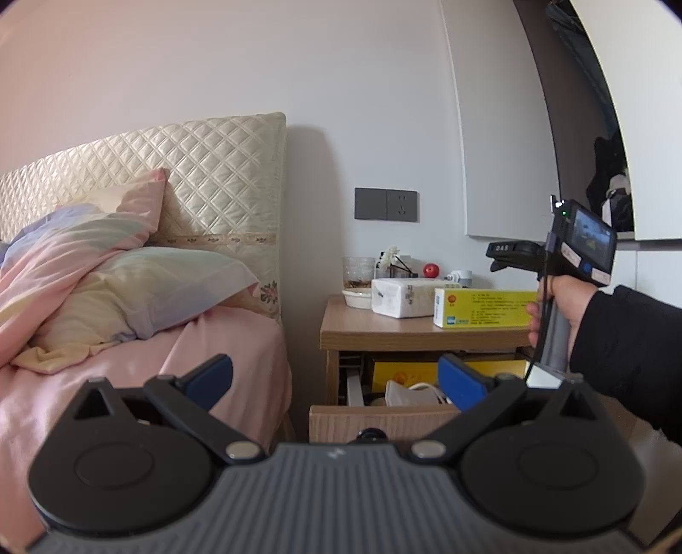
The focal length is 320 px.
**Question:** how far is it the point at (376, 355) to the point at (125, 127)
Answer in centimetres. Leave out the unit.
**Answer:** 105.1

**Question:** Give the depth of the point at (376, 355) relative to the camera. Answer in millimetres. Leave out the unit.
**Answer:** 460

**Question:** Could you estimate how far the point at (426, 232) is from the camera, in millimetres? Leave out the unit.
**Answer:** 849

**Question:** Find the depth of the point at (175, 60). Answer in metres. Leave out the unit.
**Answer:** 0.777

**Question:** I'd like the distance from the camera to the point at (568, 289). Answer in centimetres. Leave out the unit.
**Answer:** 25.8

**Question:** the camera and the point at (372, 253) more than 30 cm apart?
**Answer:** yep

